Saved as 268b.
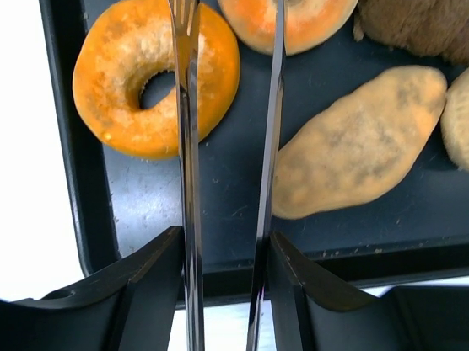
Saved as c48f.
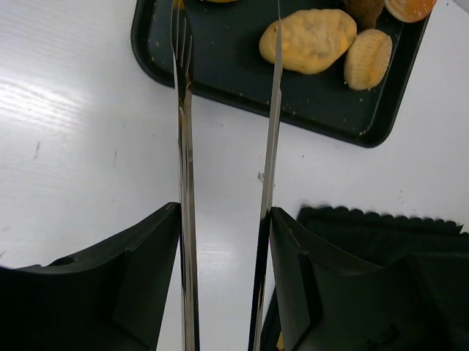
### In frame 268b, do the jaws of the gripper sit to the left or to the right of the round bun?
right

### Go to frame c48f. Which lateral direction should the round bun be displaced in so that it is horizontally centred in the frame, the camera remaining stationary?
left

